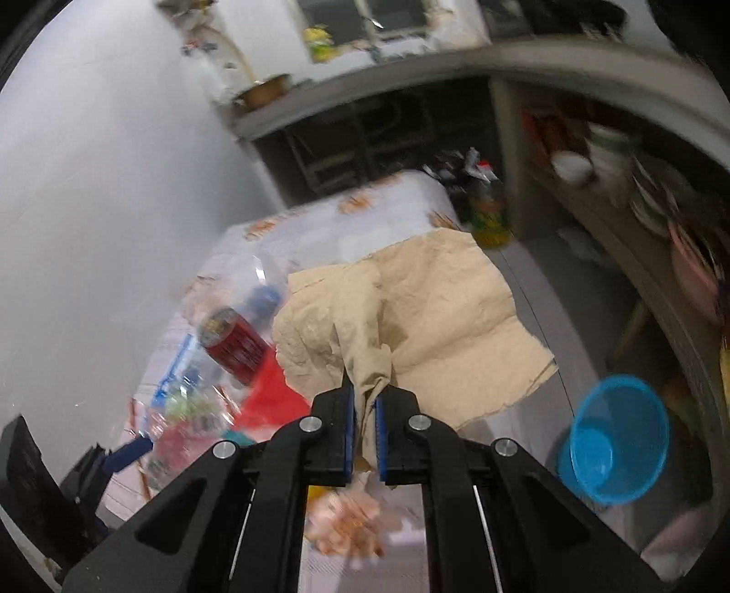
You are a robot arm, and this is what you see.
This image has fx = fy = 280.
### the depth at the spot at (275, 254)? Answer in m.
~0.560 m

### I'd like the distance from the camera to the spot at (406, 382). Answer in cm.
~12.3 cm

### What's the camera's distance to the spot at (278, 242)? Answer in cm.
~59.3 cm

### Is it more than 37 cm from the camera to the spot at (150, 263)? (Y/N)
Y

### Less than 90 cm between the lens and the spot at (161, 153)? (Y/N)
Y

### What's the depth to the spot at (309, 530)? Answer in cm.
~19.0 cm

